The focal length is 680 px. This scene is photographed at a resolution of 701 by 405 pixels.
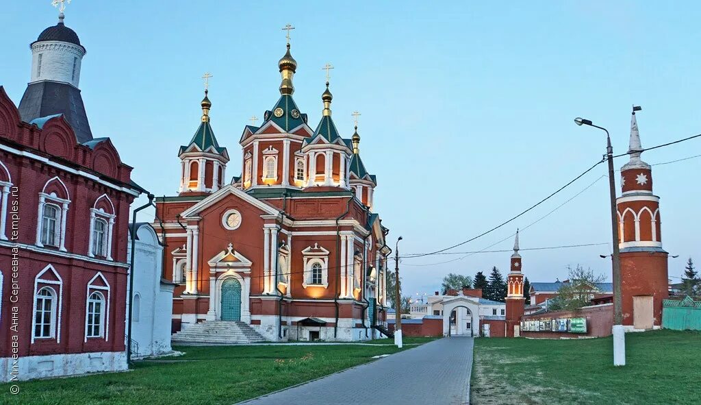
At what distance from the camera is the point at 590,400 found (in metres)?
12.3

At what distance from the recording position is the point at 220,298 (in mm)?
40594

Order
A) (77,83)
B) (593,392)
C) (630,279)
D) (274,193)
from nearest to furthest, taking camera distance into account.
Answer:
(593,392), (77,83), (630,279), (274,193)

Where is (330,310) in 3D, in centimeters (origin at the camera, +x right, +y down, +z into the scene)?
(-123, 656, 4156)

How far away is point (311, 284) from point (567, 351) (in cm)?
1821

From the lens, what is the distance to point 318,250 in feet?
138

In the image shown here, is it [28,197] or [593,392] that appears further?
[28,197]

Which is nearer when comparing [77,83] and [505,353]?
[77,83]

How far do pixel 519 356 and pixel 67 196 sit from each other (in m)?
17.2

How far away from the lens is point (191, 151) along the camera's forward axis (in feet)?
155

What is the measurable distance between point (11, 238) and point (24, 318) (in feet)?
6.39

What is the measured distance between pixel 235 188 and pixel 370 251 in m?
13.8

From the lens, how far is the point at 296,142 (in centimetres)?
4547

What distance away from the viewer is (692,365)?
17.8m

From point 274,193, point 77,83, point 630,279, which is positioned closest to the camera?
point 77,83

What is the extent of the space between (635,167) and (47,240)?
29897mm

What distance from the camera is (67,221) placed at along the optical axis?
706 inches

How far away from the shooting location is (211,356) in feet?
84.7

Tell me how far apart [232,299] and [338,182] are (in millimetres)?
9944

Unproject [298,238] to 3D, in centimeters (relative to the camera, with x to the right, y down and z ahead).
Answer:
(-327, 222, 4275)

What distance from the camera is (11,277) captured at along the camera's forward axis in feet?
51.6

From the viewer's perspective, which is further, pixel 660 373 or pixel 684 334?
pixel 684 334

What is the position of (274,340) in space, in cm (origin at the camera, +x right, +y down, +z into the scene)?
(-433, 784, 3884)
